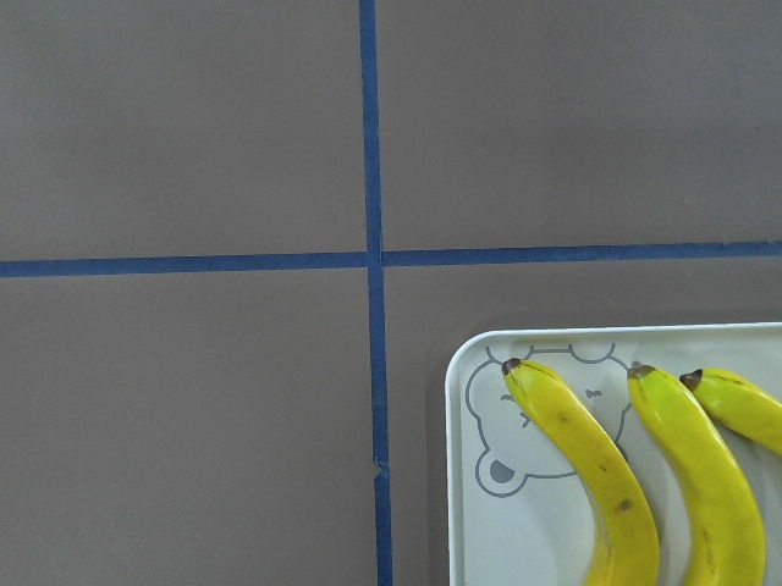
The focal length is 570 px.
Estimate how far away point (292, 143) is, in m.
0.36
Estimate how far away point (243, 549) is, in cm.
36.1
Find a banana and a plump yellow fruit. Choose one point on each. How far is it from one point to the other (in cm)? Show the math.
Banana: pixel (626, 554), depth ≈ 34.7 cm
Plump yellow fruit: pixel (734, 402), depth ≈ 34.9 cm
Offset across the image ≈ 11.5 cm
Depth offset = 34.9 − 34.7 = 0.2 cm
Straight-line distance = √(offset across the image² + depth offset²) = √(11.5² + 0.2²) = 11.5 cm
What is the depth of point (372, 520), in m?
0.37
